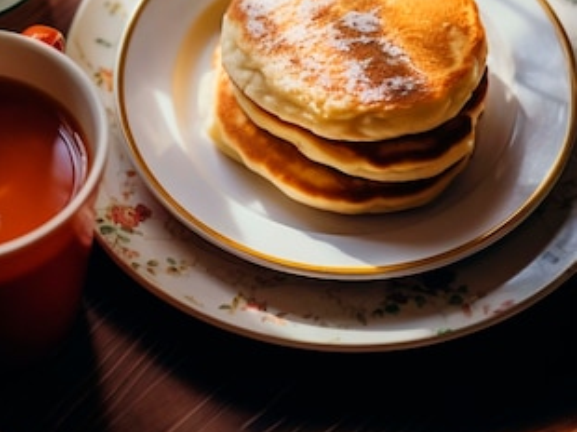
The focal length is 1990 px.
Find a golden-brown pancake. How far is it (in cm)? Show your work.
Location: (354, 40)
Opposite edges: (222, 23), (484, 56)
Apparent size = √((484 - 222)² + (56 - 23)²) = 264 px
Actual size ≈ 8.9 cm
Depth = focal length × actual size / apparent size = 1990 × 8.9 / 264 = 67.1 cm
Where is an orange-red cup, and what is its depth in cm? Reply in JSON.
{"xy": [15, 265], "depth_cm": 57.7}
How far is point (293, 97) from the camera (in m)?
0.657
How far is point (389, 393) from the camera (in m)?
0.640
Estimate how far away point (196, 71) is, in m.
0.727
